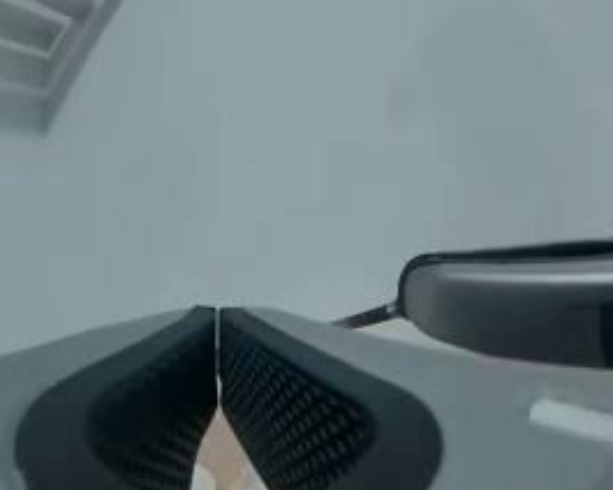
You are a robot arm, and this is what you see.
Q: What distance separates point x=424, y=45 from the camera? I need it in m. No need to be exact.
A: 0.62
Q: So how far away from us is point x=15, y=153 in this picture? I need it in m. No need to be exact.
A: 0.94
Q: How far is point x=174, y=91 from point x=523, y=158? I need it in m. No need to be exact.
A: 0.82
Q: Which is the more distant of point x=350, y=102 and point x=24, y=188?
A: point x=24, y=188
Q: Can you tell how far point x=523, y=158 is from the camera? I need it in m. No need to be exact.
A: 0.60
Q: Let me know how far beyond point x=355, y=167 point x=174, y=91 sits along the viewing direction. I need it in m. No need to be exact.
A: 0.12
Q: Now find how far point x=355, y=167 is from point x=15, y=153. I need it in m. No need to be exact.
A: 1.16
